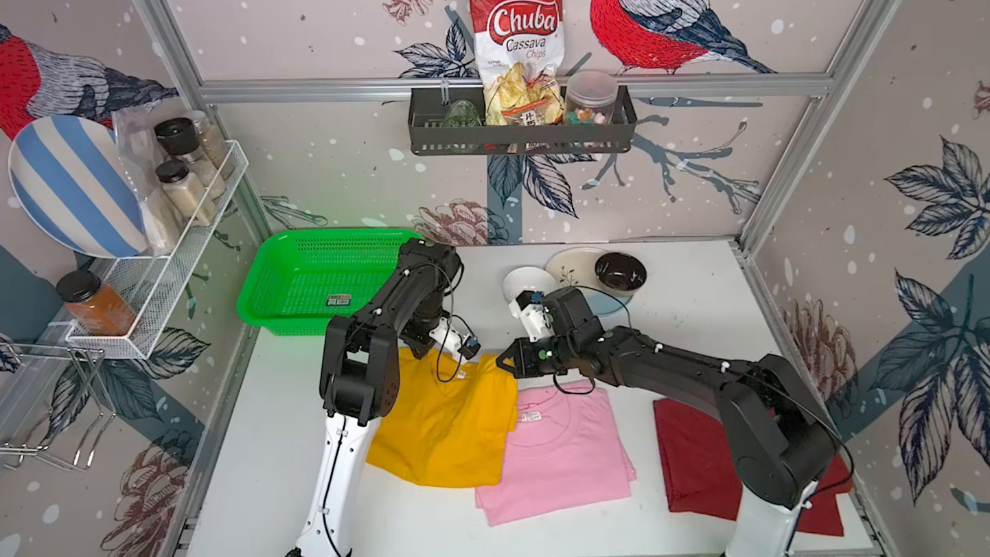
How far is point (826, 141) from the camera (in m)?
1.009
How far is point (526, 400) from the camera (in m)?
0.969
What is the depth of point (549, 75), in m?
0.885
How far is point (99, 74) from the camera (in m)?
0.744
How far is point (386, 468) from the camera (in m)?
0.885
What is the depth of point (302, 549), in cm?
65.6
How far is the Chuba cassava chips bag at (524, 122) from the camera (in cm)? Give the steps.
Actual size ≈ 14.6 cm
Endpoints: (485, 126), (562, 119)
Size in pixels = √((562 − 485)² + (126 − 119)²) = 77 px
Focal length ≈ 500 px
Distance from the camera = focal length × actual size ÷ size in pixels = 500 × 14.6 ÷ 77 = 94.8 cm
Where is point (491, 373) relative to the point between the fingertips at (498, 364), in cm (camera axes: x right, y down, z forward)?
-1.1, 1.6, -0.6
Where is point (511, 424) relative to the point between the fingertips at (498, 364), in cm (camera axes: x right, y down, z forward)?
2.3, 10.6, -1.6
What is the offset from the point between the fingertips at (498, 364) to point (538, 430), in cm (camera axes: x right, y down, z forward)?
7.4, 12.2, 0.4
